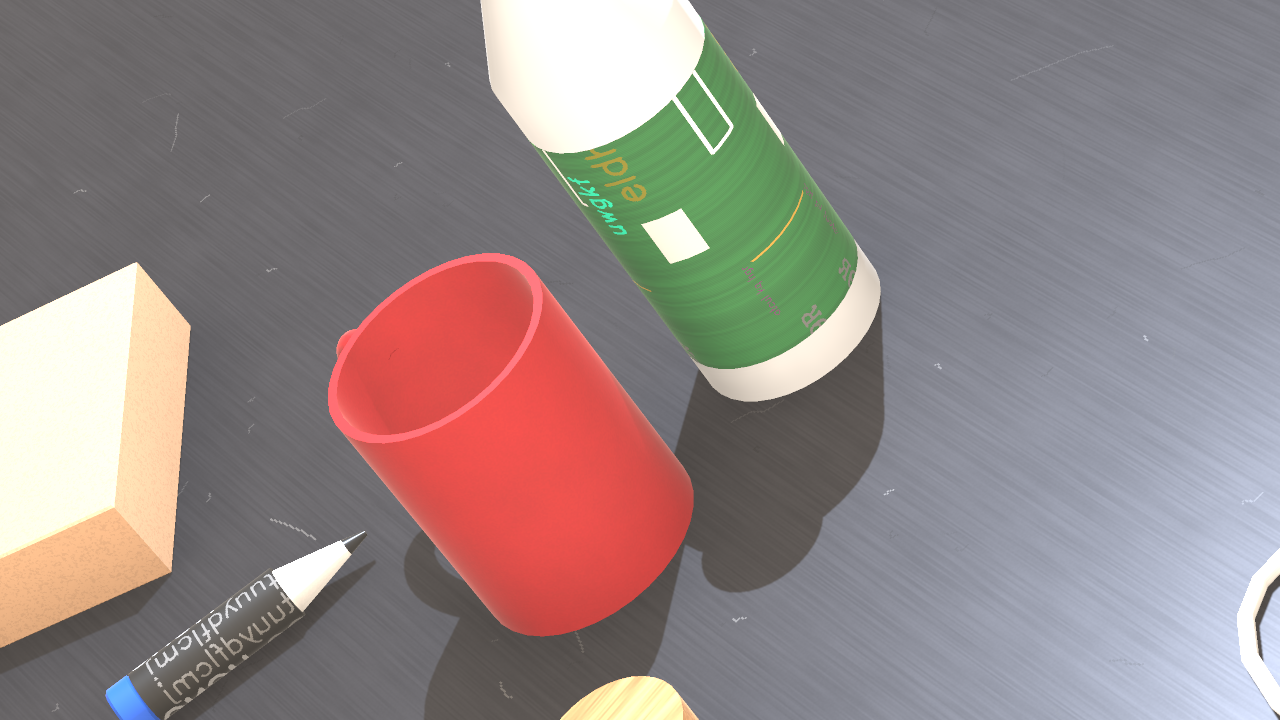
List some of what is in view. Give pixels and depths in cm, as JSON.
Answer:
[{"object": "marker", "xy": [227, 635], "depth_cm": 135.0}]

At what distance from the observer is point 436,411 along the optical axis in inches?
51.61

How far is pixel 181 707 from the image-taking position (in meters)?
1.358

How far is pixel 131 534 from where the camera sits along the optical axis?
1.401 metres

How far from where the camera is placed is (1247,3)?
4.357 feet

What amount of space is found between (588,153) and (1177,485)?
0.634 feet

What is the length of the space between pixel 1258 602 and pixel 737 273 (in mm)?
208

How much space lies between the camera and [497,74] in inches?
49.38

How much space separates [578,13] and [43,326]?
1.063 feet

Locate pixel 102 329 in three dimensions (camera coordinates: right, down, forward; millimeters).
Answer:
(-179, -10, 1466)

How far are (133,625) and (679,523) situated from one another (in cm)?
20.9

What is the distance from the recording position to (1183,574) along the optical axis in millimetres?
1176

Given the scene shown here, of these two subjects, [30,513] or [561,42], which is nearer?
[561,42]

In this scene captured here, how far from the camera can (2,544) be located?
4.626ft

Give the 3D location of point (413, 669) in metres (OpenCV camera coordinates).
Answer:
(-0.068, 0.092, 1.316)

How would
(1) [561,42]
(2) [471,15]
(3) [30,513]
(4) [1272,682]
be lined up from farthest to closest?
1. (2) [471,15]
2. (3) [30,513]
3. (1) [561,42]
4. (4) [1272,682]

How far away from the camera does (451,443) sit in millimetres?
1240

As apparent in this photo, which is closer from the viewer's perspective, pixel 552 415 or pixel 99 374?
pixel 552 415
